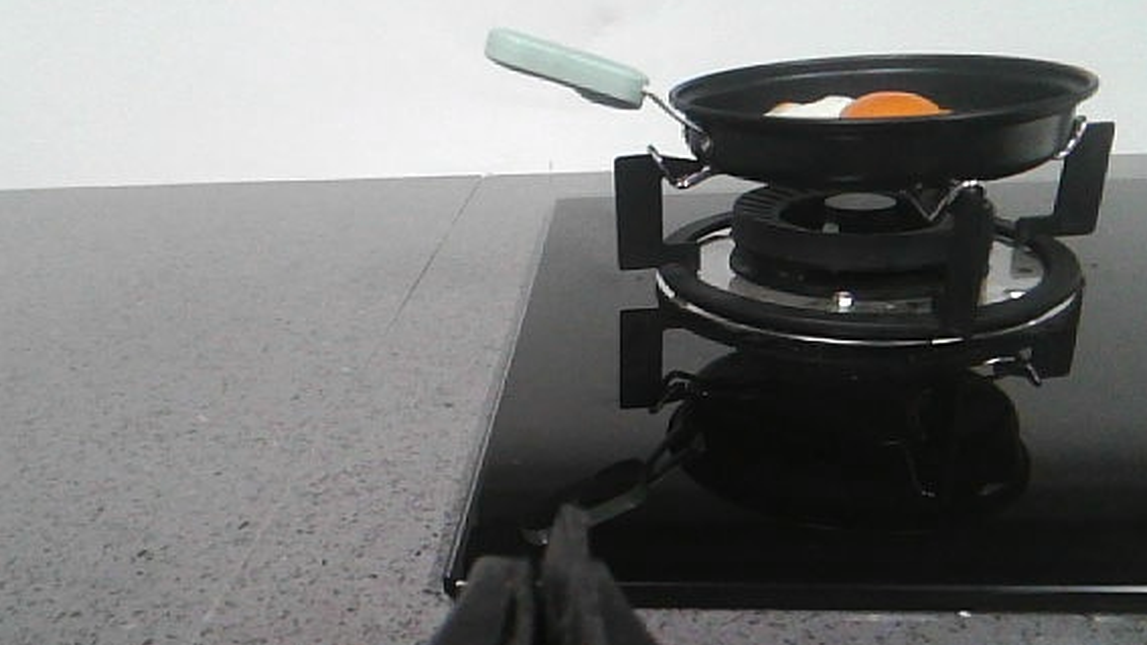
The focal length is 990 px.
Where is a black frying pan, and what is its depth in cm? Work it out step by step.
Pixel: (1010, 122)
Endpoints: (683, 121), (1077, 121)
Size in pixels = 1077 − 683 = 394 px
Real size ≈ 14.0 cm
Distance from the camera = focal length × real size ÷ size in pixels = 990 × 14.0 ÷ 394 = 35.2 cm
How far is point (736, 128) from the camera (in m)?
0.370
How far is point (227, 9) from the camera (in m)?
0.684
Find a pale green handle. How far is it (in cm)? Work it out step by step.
Pixel: (604, 82)
Endpoints: (488, 41), (643, 93)
Size in pixels = √((643 − 488)² + (93 − 41)²) = 163 px
Real size ≈ 6.3 cm
Distance from the camera = focal length × real size ÷ size in pixels = 990 × 6.3 ÷ 163 = 38.3 cm
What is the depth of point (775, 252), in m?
0.414
